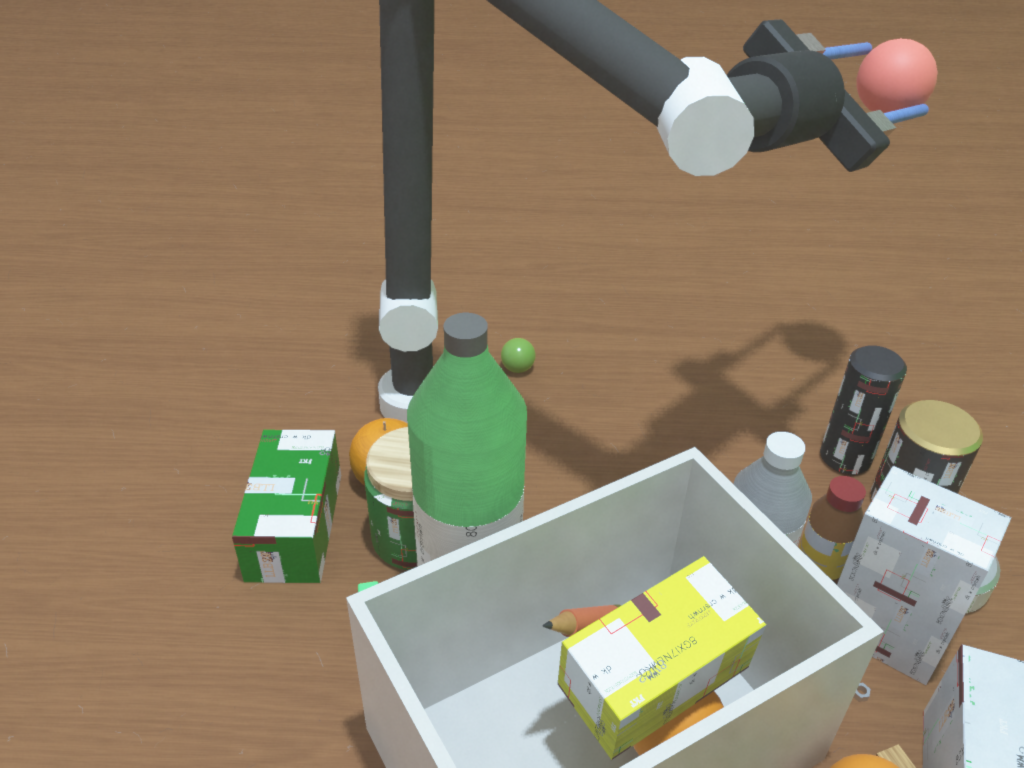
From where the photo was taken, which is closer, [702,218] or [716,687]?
[716,687]

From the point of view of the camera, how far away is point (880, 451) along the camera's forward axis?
3.294 ft

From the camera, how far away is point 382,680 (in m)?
0.622

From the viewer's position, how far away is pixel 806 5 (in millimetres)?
2052

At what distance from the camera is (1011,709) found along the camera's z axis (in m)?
0.670

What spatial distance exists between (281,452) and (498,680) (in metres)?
0.296

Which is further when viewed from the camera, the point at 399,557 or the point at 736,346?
the point at 736,346

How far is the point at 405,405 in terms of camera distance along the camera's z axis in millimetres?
996

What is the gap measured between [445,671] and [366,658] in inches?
4.51

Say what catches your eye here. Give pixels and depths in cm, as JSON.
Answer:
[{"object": "box", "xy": [919, 567], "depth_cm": 72.9}, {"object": "bottle", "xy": [834, 526], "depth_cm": 81.4}]

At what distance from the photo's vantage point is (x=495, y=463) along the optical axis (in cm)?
67.6

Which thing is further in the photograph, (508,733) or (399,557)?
(399,557)

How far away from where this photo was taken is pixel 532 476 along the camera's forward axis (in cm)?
96.7

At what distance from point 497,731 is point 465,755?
32mm

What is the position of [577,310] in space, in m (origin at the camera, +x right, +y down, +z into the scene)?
(0.082, -0.092, 1.186)

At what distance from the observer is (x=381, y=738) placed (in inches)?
27.69

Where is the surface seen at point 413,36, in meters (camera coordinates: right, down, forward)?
(-0.079, -0.278, 0.758)

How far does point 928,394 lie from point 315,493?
69.2 cm
